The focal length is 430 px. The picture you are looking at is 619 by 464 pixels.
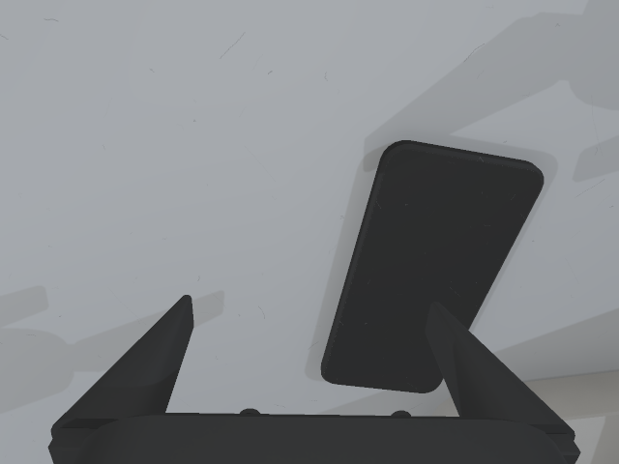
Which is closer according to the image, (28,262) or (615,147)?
(615,147)

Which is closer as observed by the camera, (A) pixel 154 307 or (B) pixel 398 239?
(B) pixel 398 239

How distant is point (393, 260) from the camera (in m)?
0.214

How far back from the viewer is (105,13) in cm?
16.1

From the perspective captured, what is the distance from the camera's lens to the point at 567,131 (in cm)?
18.9

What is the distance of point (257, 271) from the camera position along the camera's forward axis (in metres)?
0.226

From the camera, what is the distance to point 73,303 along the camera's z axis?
235mm

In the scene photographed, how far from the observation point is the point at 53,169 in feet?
0.635

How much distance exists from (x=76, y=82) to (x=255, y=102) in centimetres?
7.3

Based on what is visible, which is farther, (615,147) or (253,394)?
(253,394)

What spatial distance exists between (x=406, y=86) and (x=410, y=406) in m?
0.213

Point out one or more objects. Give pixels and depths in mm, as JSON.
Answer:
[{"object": "phone", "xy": [423, 258], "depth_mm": 214}]

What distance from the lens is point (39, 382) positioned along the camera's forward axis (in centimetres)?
26.9

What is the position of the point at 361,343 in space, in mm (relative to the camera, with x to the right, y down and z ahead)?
(30, 64, 244)

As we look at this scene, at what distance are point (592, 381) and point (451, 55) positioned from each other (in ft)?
0.753

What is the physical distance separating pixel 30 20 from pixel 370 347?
0.221 meters

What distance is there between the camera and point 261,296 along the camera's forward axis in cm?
23.5

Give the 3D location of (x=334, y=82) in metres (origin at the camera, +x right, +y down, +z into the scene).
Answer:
(0.010, -0.062, 0.176)
